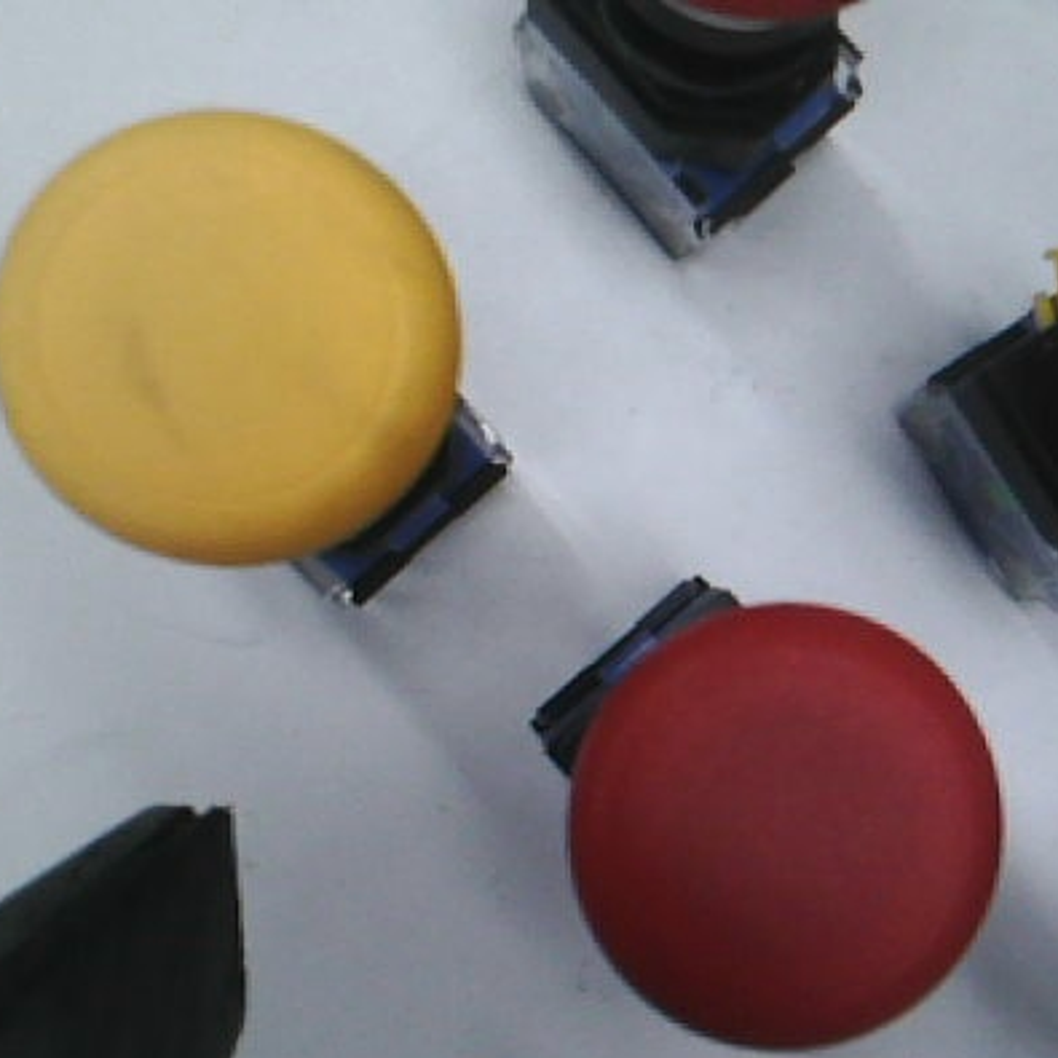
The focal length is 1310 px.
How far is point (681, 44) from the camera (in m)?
0.139
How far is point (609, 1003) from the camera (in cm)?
18.4
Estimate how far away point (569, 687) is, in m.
0.183
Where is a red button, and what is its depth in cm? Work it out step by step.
Position in the image: (786, 828)
Edges: (786, 606), (786, 1045)
Span in the image = 1045 − 606 = 439 px
Physical span ≈ 3.8 cm
Depth = focal length × physical span ÷ span in the image = 1310 × 3.8 ÷ 439 = 11.3 cm
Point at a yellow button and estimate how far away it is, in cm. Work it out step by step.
Position in the image: (226, 336)
Edges: (226, 113), (226, 563)
Span in the image = 563 − 113 = 450 px
Physical span ≈ 3.7 cm
Depth = focal length × physical span ÷ span in the image = 1310 × 3.7 ÷ 450 = 10.8 cm
